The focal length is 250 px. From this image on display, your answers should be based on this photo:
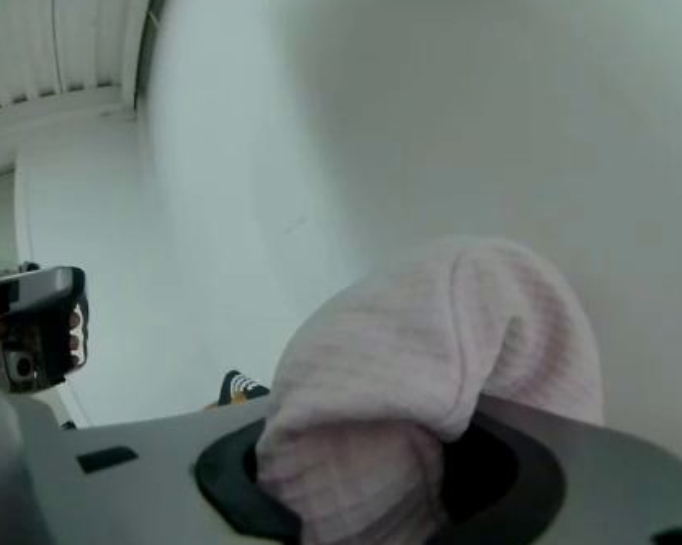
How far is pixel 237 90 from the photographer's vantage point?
0.380 metres

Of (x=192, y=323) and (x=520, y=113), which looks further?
(x=192, y=323)

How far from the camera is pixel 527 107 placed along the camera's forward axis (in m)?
0.120

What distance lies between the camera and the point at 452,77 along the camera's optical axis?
15.0 cm

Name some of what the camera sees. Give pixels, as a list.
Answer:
- cloth (424, 380)

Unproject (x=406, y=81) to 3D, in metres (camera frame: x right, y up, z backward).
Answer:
(0.052, 0.167, -0.177)

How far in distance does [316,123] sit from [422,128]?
14.2 centimetres

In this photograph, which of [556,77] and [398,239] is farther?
[398,239]

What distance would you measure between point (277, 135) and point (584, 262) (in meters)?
0.384

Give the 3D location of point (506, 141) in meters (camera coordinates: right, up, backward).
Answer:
(0.114, 0.094, -0.139)

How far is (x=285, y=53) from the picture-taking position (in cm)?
27.2

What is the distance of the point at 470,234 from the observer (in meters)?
0.180

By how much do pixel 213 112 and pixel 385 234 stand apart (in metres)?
0.510

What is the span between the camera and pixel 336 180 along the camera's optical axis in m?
0.273

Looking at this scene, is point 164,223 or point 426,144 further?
point 164,223

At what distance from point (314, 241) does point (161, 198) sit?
1.048 meters

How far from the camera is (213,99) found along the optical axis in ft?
1.507

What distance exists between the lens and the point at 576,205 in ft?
0.383
